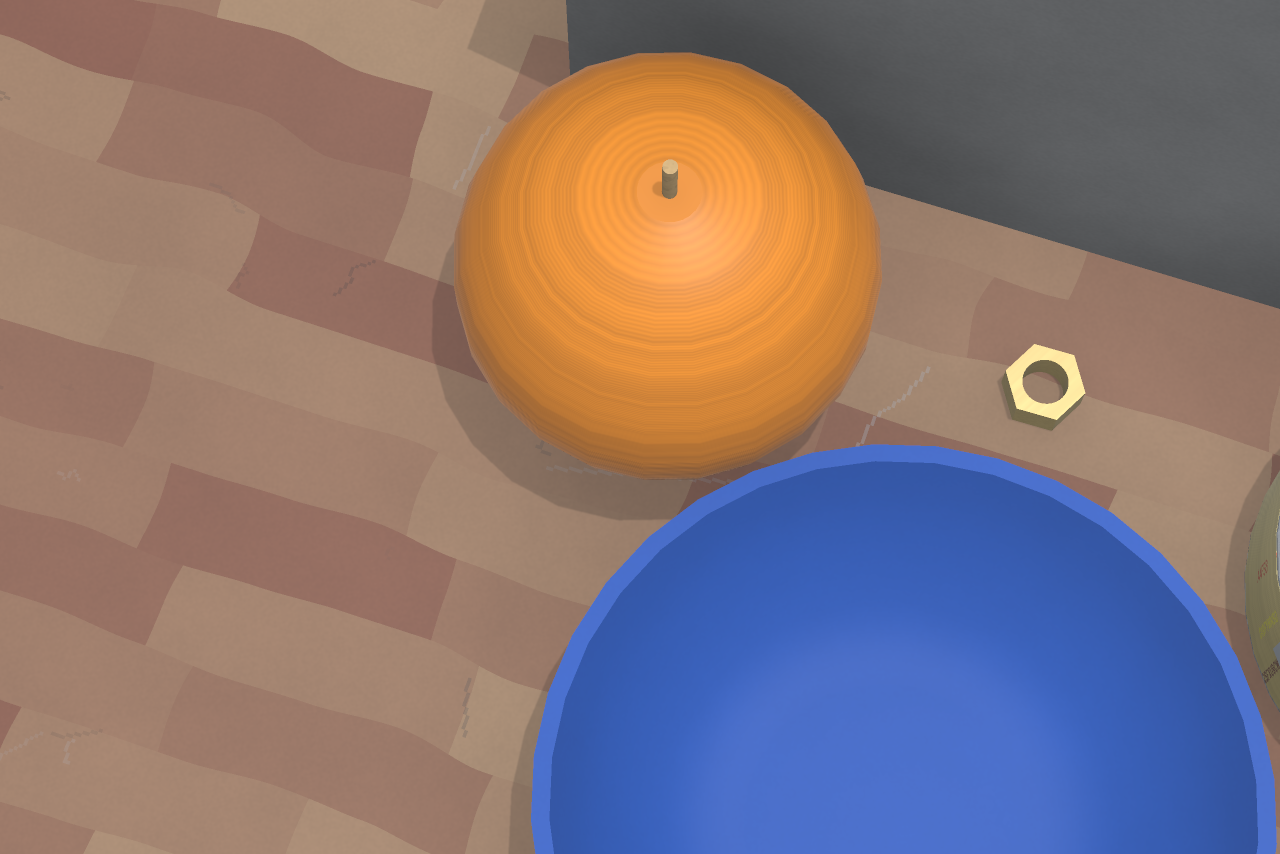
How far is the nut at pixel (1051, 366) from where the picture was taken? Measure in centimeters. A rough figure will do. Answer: 51
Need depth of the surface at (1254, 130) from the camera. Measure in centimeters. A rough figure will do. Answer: 45
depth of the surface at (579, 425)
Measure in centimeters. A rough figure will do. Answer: 46
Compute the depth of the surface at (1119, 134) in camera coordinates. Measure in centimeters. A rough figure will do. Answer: 47
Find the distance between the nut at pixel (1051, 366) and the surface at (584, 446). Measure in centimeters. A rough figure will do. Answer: 9
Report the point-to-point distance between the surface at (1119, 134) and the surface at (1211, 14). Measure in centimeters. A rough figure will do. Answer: 5
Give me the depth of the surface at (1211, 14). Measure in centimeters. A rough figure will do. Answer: 42
